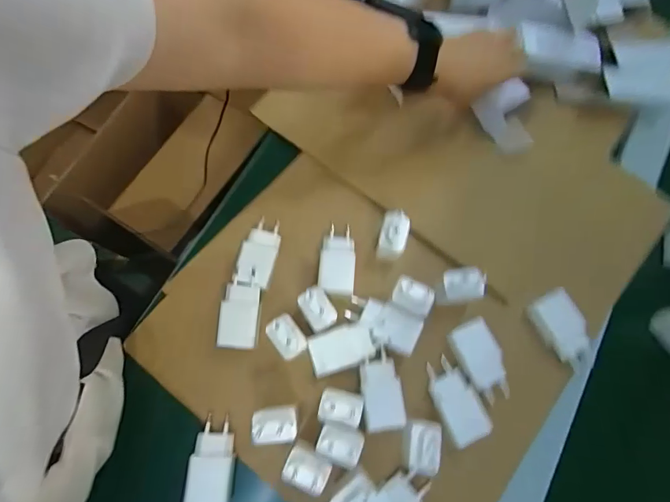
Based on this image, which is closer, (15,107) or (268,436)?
(15,107)

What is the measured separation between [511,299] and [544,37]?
323 mm

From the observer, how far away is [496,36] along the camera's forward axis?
15.86 inches

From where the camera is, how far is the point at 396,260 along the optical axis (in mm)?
465

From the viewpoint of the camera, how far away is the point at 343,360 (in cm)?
40.8

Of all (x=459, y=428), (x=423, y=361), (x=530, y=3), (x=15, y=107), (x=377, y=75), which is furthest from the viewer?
(x=530, y=3)

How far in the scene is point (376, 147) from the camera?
502 millimetres

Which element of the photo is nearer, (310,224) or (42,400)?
(42,400)

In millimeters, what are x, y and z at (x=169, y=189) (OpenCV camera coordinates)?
(-464, -174, 1134)

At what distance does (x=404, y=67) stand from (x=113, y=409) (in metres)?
0.387

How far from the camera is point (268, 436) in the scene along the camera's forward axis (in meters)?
0.356

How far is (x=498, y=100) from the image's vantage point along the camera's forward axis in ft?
1.529

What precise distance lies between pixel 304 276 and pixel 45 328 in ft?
0.870

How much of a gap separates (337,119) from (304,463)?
379mm

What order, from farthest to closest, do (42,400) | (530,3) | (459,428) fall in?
(530,3), (459,428), (42,400)

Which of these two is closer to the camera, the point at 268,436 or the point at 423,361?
the point at 268,436

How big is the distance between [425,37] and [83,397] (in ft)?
1.334

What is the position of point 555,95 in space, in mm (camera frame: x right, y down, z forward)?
(279, -197, 509)

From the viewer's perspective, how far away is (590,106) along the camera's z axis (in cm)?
51.8

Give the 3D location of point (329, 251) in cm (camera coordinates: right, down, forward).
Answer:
(-0.6, 0.0, 44.6)

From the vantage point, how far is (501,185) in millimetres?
470

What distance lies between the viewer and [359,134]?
0.502 meters

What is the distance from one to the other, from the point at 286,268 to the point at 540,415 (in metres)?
0.312
